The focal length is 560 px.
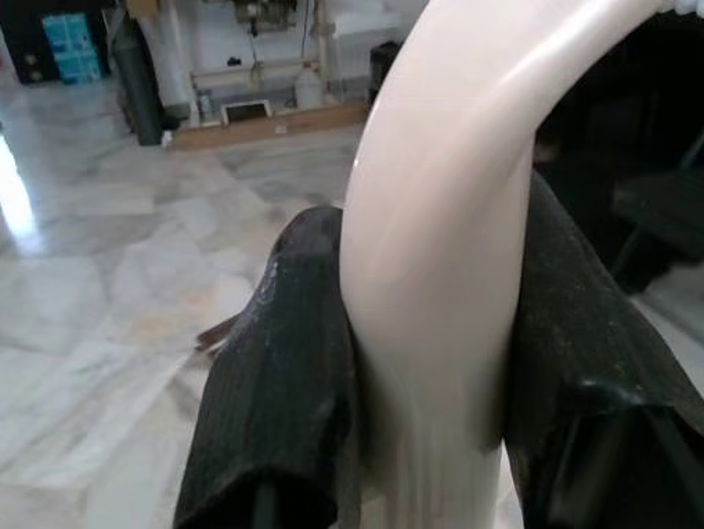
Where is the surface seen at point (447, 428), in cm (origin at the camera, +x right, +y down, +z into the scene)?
(1.2, 2.0, 7.1)

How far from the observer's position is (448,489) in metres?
0.078

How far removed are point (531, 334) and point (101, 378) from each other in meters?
1.313

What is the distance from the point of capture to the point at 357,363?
0.216 ft

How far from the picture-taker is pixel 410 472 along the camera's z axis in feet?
0.246

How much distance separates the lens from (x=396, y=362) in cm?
6.4

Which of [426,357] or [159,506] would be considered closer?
[426,357]

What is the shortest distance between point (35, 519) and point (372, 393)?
111.7cm

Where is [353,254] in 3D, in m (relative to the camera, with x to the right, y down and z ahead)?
(0.000, -0.001, 0.061)

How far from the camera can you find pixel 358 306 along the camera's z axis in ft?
0.207

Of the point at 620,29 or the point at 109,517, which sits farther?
the point at 109,517

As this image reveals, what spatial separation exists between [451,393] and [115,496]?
1.077 meters

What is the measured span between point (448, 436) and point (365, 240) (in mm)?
29

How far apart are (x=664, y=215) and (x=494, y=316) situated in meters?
1.001

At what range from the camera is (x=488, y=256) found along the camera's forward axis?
58 mm

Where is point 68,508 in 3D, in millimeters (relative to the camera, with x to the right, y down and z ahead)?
(-478, 410, 973)

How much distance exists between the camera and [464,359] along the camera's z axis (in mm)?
64

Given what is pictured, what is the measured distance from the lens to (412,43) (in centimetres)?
6.7

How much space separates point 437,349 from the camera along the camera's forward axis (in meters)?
0.063

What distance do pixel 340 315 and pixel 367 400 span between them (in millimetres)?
12
